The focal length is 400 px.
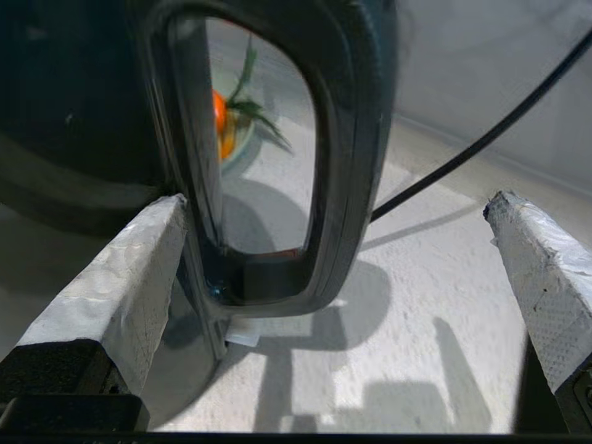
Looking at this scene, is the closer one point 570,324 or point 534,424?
point 570,324

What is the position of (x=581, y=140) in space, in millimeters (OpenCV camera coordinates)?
(227, -65, 312)

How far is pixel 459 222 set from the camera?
1.228 ft

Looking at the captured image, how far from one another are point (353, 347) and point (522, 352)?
136 millimetres

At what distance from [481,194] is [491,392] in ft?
0.572

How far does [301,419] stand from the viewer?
0.266 m

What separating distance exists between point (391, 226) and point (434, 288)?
7.1cm

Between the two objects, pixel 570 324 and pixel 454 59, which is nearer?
pixel 570 324

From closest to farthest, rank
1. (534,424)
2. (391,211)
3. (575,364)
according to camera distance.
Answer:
(575,364)
(534,424)
(391,211)

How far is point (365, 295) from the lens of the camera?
0.328 meters

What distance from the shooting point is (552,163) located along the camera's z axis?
13.15 inches

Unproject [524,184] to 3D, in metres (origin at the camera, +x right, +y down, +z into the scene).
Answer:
(0.205, -0.034, 0.354)

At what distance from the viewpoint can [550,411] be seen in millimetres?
276

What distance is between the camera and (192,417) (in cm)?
26.2

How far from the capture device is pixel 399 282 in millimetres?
338

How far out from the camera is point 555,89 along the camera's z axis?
0.296 m

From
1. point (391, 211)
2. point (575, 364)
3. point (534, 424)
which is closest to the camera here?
point (575, 364)

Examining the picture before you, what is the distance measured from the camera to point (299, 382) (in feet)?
0.921

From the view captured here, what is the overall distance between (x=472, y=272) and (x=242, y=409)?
0.223 metres

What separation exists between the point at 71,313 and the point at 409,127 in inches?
13.88

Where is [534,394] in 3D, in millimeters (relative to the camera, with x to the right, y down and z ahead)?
(175, 126, 284)

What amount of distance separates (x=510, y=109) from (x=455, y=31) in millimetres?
78
